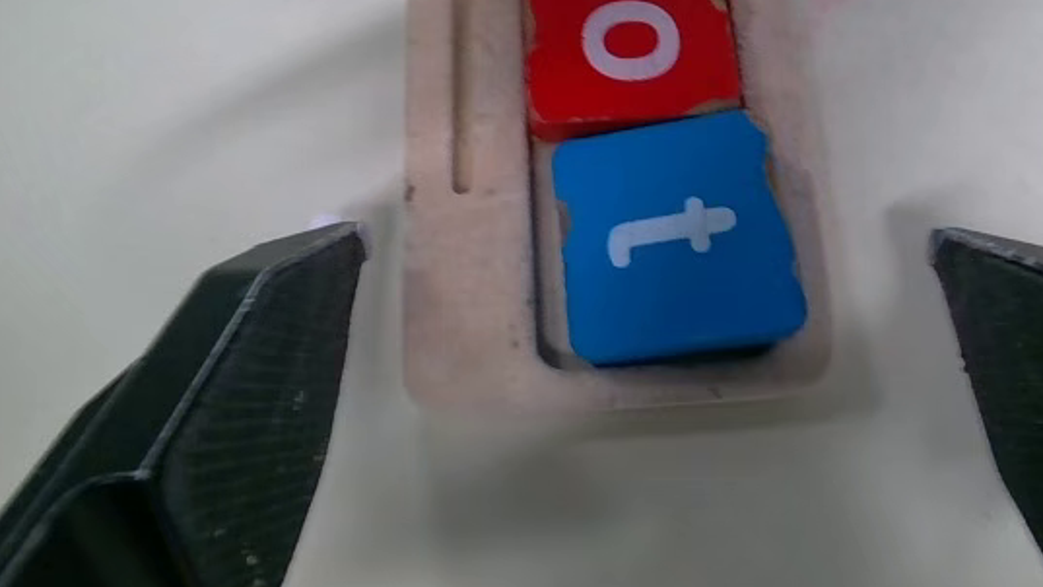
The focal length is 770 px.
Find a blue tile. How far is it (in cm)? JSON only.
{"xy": [680, 247], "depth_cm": 10.0}
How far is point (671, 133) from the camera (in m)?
0.105
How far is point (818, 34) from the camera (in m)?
0.122
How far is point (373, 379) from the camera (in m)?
0.108
